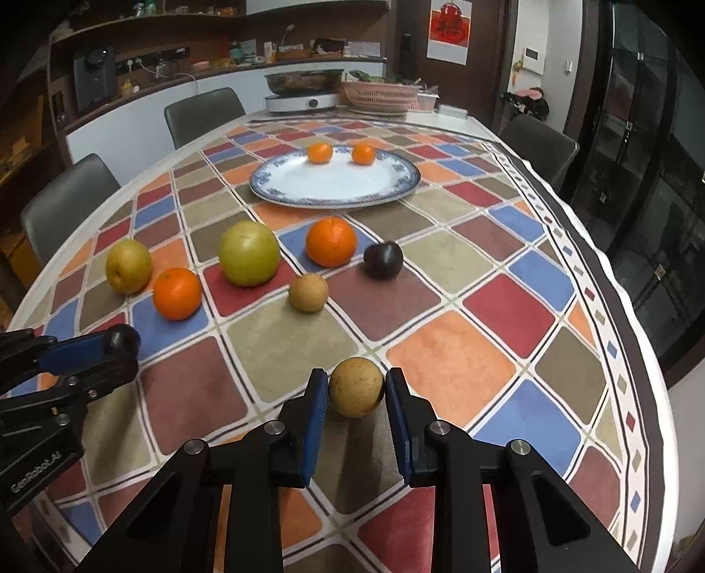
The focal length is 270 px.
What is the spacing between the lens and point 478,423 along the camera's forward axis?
0.129 metres

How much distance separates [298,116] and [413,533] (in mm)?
875

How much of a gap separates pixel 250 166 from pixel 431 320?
367mm

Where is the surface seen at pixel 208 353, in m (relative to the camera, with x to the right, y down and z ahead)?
(-0.094, 0.042, 0.157)

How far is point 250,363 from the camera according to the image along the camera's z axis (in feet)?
0.506

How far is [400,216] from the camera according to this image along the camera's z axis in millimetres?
273

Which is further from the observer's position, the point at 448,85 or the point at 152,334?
the point at 448,85

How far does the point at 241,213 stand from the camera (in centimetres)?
27.6

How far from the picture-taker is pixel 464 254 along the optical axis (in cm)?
23.5

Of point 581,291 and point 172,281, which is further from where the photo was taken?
point 581,291

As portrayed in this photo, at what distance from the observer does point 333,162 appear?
0.371 meters

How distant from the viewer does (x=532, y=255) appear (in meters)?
0.243

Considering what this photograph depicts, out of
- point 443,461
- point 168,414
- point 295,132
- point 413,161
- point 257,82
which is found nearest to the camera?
point 443,461

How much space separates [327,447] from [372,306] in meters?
0.099

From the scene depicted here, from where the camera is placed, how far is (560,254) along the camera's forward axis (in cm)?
25.1

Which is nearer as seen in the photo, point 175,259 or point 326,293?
point 326,293

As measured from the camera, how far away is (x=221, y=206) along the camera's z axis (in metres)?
0.292

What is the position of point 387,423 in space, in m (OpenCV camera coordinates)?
(0.019, 0.073, 0.132)

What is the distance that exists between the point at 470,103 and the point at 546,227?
222.6 centimetres

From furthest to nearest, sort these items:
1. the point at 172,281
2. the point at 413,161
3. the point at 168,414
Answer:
the point at 413,161
the point at 172,281
the point at 168,414

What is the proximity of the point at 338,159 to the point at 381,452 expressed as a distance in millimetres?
381

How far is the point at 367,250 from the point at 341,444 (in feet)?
0.447

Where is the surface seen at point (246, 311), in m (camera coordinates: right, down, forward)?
(-0.075, 0.017, 0.183)
